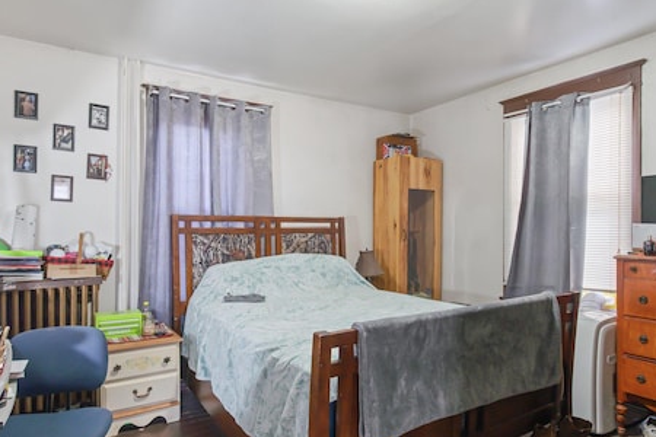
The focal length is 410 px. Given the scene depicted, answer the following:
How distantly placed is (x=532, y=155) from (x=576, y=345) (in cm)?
151

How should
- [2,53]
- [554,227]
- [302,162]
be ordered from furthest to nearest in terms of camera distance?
1. [302,162]
2. [554,227]
3. [2,53]

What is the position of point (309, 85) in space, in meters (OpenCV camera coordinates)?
(-0.17, -1.16, 3.68)

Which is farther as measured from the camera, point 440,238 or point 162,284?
point 440,238

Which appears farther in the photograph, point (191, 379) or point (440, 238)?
point (440, 238)

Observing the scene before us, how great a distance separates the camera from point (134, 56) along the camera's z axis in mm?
3043

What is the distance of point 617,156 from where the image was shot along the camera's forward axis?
118 inches

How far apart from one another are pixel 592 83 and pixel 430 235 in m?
1.77

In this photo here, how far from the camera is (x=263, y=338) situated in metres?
1.92

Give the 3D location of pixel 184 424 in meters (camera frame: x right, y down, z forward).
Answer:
(-0.92, 1.32, 2.49)

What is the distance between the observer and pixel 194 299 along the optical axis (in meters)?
2.89

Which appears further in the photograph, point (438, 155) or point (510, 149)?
point (438, 155)

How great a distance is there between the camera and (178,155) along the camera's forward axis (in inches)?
127

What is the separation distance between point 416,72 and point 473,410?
258 cm

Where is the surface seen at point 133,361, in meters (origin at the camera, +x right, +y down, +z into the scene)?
(-1.21, 0.90, 2.45)

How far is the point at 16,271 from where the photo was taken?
2335 mm

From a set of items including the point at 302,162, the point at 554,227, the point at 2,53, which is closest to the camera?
the point at 2,53

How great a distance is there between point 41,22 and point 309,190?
2298 millimetres

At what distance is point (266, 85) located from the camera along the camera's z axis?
3668 millimetres

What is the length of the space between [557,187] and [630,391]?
147 cm

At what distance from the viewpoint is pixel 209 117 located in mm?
3390

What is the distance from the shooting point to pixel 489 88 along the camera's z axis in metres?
3.80

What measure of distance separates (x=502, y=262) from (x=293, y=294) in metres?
1.90
